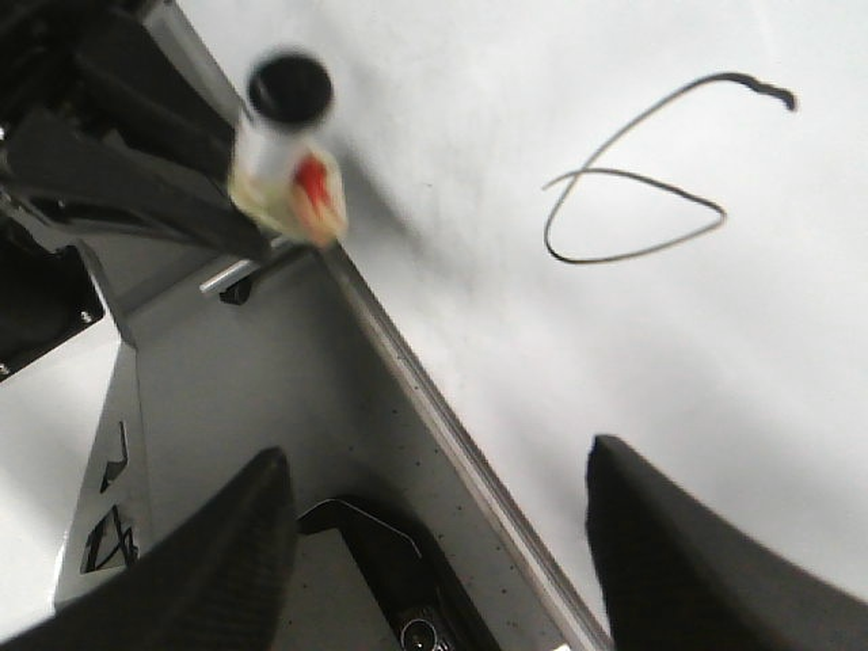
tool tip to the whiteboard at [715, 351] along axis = 0.092 m
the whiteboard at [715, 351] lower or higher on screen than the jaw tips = Higher
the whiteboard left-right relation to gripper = Right
